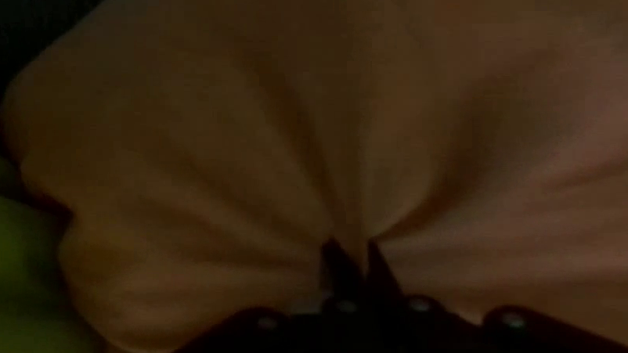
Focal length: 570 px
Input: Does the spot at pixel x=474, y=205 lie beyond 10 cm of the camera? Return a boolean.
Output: true
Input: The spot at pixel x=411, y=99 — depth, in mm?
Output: Approximately 166 mm.
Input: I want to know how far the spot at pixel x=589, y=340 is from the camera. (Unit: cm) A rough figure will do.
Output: 12 cm from the camera.
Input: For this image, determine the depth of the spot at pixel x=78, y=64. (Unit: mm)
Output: Close to 179 mm.
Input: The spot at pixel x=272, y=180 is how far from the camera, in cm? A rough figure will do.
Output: Close to 17 cm.
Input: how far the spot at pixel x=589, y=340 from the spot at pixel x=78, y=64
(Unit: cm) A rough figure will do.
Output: Roughly 16 cm in a straight line.
